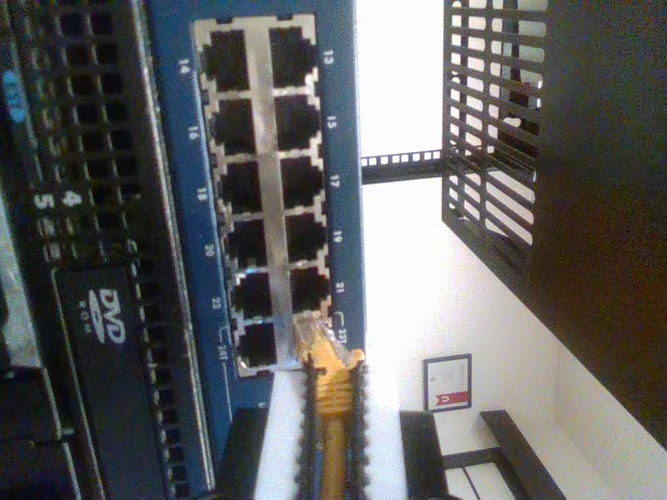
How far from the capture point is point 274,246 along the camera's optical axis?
0.154 metres

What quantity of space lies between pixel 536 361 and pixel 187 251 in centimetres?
428.9

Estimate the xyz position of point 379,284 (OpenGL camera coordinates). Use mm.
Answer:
(218, -209, -3575)

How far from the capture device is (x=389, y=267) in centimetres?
354.9

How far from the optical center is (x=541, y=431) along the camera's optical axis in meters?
4.233

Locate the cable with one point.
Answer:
(334, 436)

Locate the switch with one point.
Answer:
[177,124]

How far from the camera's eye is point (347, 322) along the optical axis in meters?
0.165

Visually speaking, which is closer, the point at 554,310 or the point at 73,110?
the point at 73,110

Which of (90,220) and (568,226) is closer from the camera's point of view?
(90,220)

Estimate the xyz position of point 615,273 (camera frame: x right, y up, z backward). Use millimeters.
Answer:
(138, -13, -322)

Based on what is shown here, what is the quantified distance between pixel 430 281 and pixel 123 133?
3.578m

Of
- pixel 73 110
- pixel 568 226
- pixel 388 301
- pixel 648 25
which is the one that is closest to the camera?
pixel 73 110

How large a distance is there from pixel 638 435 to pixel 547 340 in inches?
34.33

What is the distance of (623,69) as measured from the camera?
11.73 inches

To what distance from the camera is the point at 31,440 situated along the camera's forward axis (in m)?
0.148

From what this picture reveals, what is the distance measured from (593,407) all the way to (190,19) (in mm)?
4127

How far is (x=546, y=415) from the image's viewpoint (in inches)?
171.23

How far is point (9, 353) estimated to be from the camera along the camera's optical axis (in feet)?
0.448
